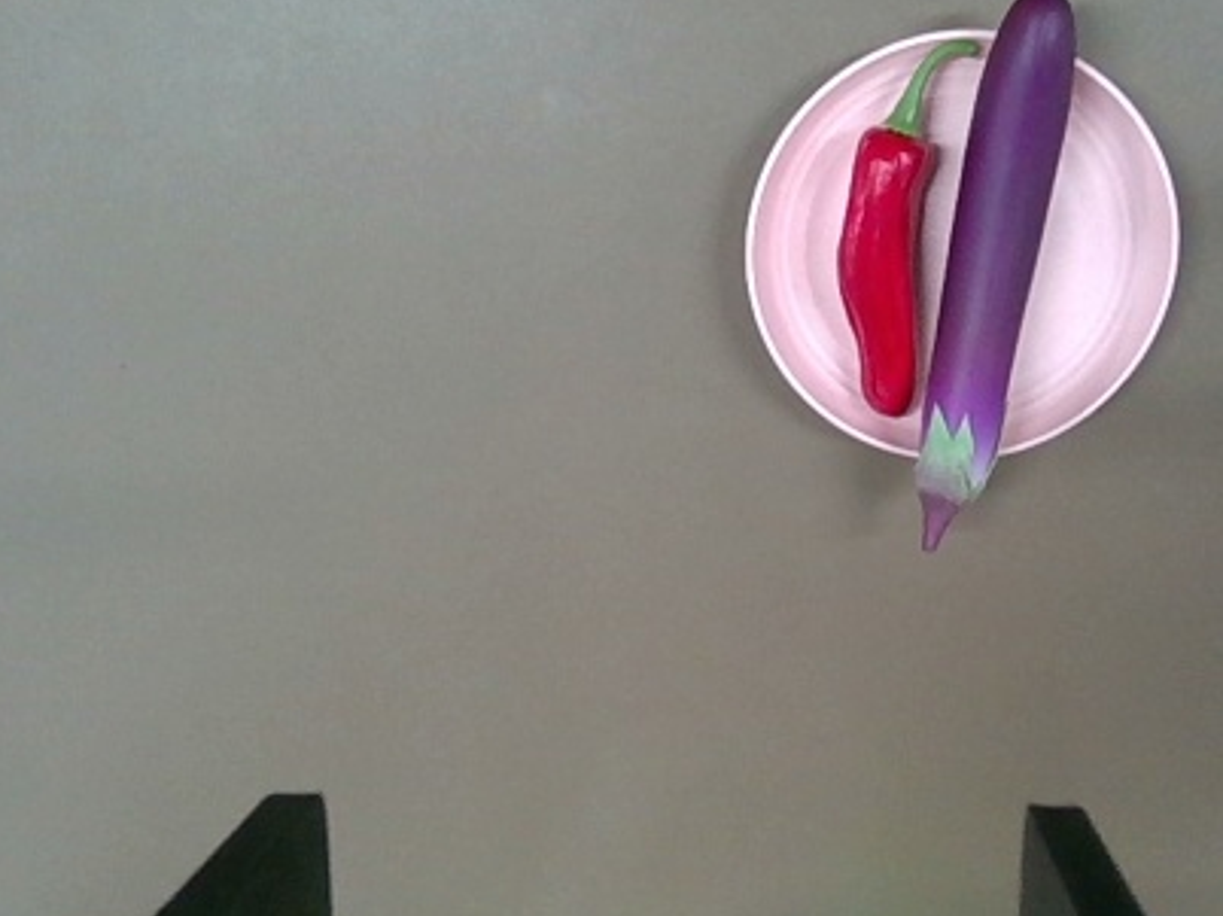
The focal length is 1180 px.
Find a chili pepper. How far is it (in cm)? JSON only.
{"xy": [895, 165], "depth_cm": 51.8}
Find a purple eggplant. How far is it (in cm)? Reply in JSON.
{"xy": [1017, 135], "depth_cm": 49.6}
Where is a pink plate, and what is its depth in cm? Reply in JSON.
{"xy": [1111, 248], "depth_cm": 55.2}
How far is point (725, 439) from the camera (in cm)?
60.2
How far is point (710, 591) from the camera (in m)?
0.626
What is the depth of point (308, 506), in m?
0.624
